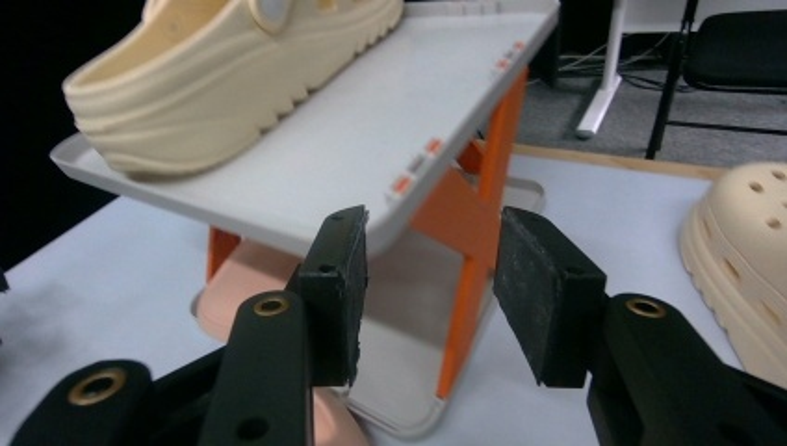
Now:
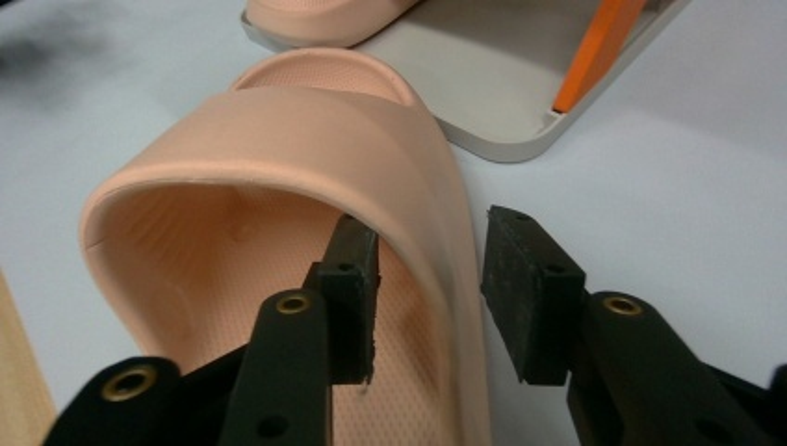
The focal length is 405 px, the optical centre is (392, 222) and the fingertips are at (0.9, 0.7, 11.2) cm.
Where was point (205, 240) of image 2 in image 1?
out of view
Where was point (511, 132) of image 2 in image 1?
[411, 414]
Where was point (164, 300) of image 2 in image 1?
out of view
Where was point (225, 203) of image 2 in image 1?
out of view
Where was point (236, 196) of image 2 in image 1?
out of view
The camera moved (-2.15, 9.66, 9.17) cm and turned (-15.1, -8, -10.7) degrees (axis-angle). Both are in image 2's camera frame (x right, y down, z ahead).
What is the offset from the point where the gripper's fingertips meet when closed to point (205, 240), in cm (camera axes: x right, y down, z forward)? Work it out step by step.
Match in image 1: out of view, so can't triangulate
Depth by eye ≈ 14.5 cm
Right of the camera = (x - centre x) × depth / focal length = (205 - 392) × 14.5 / 405 = -6.7 cm
Down from the camera = (y - centre y) × depth / focal length = (240 - 222) × 14.5 / 405 = 0.6 cm
Offset = (right, down, depth) - fingertips = (-6.7, 0.6, 14.5) - (0.9, 0.7, 11.2) = (-7.6, -0.1, 3.3) cm
Between the fingers? no
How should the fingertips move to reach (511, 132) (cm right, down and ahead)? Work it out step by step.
Match in image 1: (411, 414)
Lens distortion: small
Without the rotation = (411, 414) rotated by (15.1, 8, 10.7) degrees = (440, 302)
Disparity in y = 302 - 132 = 170 px
Pixels from centre = 302 - 222 = 80 px
Depth = (focal length × move down - pixels from centre × move ahead) / disparity = (405 × 9.66 - 80 × 9.17) / 170 = (3912.3 - 733.6) / 170 = 3178.7 / 170 = 18.7 cm
Right of the camera = (x - centre x) × depth / focal length = (511 - 392) × 18.7 / 405 = 5.5 cm
Down from the camera = (y - centre y) × depth / focal length = (132 - 222) × 18.7 / 405 = -4.2 cm
Offset = (right, down, depth) - fingertips = (5.5, -4.2, 18.7) - (0.9, 0.7, 11.2) = (4.6, -4.9, 7.5) cm
Between the fingers? no
